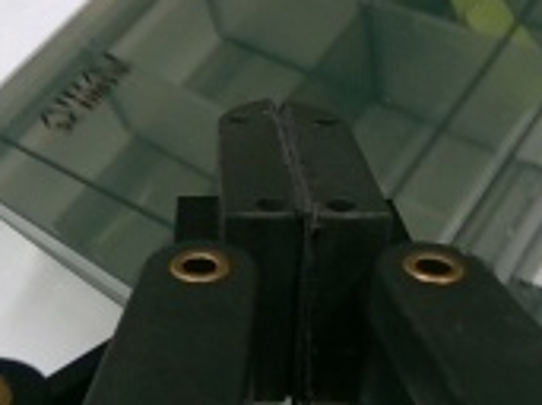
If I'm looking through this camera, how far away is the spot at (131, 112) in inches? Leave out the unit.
6.8
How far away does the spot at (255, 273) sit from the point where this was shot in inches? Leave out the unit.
3.0
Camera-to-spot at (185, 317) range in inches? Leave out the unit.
2.7
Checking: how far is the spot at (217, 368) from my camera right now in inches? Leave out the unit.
2.5
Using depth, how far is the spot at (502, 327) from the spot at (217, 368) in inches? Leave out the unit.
1.1
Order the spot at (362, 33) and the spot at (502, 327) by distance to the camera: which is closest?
spot at (502, 327)
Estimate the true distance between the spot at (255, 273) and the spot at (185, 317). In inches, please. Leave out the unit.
0.4
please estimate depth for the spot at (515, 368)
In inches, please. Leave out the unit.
2.5
